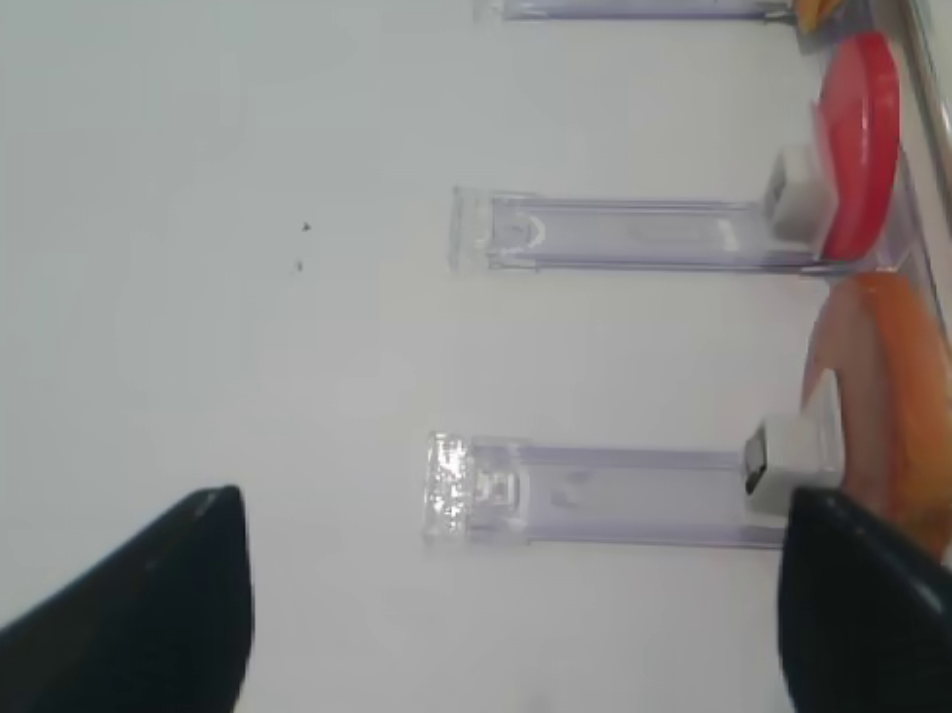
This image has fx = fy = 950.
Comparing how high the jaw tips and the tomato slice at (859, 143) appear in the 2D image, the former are lower.
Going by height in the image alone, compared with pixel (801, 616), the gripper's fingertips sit higher.
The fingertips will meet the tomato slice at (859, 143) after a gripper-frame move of 12 centimetres to the right, 0 centimetres up and 22 centimetres forward.
